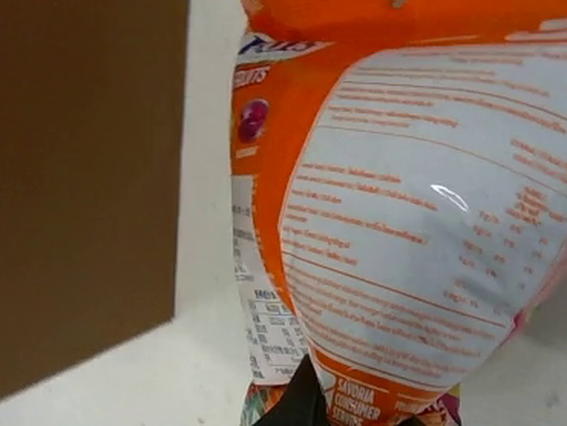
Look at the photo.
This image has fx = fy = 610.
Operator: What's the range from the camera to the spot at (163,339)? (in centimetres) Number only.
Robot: 28.1
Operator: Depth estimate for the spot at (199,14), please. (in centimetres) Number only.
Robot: 21.3
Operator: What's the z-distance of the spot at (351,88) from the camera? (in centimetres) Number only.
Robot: 11.4
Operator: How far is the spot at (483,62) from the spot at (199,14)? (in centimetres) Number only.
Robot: 13.1
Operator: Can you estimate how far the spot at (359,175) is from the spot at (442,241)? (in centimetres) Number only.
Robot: 1.8
